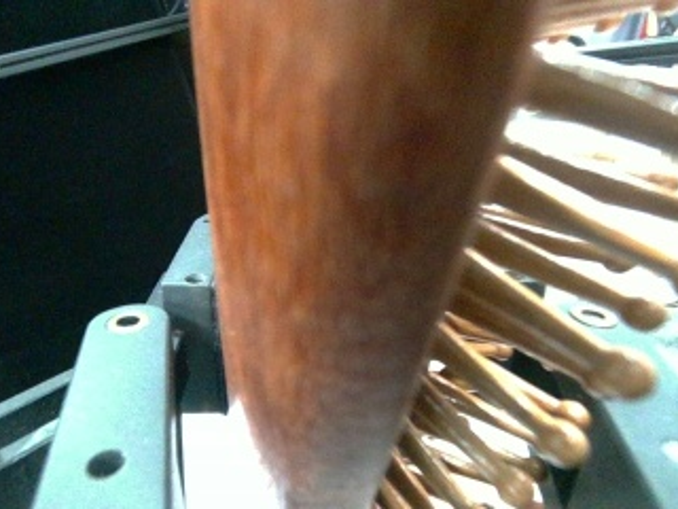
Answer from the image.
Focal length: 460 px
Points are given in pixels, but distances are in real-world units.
d(point (77, 323), point (79, 34)): 70.1 centimeters
farther object (point (79, 34) | point (56, 367)): point (56, 367)
real distance point (54, 321) to point (11, 382): 19.0 centimeters
range to point (11, 382): 109.6 centimeters
sensor-to-point (85, 196) distance: 107.8 centimeters
point (54, 321) vs point (13, 75) farther: point (54, 321)
sensor-to-point (77, 323) distance: 114.9 centimeters
point-to-point distance point (56, 367)–point (13, 75): 72.3 centimeters
